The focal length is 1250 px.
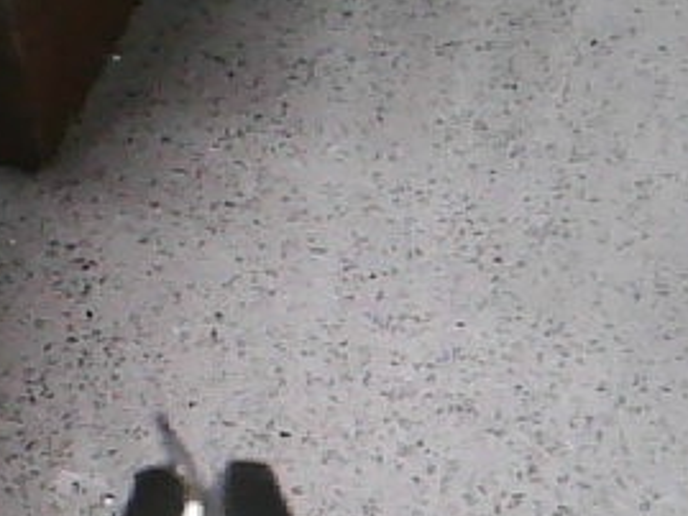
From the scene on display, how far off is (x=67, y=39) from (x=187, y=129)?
4.4 centimetres

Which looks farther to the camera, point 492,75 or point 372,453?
point 492,75

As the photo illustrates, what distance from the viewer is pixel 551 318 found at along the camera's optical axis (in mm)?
325

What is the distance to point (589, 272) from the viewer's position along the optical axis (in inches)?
13.13

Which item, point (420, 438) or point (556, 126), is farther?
point (556, 126)

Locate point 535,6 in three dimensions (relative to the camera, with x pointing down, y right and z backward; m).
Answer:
(-0.077, 0.058, -0.389)

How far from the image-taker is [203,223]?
13.17 inches

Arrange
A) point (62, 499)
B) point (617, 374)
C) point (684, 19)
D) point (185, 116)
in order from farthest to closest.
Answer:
point (684, 19) > point (185, 116) > point (617, 374) > point (62, 499)

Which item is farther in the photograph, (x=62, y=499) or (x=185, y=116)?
(x=185, y=116)

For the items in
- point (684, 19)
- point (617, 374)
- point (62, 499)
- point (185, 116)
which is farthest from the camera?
point (684, 19)

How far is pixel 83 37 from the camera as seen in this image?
0.339 metres

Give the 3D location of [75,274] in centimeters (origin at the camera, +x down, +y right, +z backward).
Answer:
(0.4, -7.0, -32.3)

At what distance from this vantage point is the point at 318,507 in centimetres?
29.2

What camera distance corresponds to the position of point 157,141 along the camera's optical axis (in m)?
0.349

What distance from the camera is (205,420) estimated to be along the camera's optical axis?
0.993 ft

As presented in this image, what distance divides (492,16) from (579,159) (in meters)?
0.059

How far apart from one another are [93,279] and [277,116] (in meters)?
0.074

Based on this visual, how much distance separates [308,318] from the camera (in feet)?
1.051

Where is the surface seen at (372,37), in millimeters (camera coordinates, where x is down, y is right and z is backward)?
(-67, 8, -378)

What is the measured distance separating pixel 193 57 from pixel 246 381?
0.110 m

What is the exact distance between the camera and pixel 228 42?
0.372 meters

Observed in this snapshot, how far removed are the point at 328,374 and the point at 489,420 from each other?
0.131 ft
